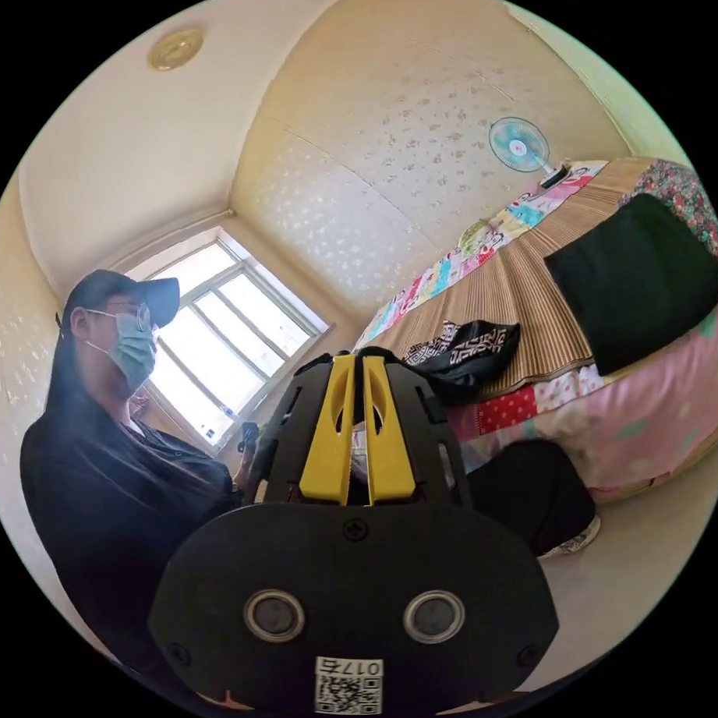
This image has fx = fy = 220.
Q: How far does the camera sit from the surface at column 298, row 267 in metres? Leave out the unit.
A: 2.60
Q: Which of the surface at column 262, row 302 and the surface at column 397, row 274 is at the greater distance from the camera?
A: surface at column 262, row 302
Q: So how far away from us is the surface at column 300, row 181 in this picture in metres? Leave out the unit.
A: 1.78
Q: What's farther from the viewpoint: the surface at column 267, row 212 or the surface at column 394, row 199?
A: surface at column 267, row 212
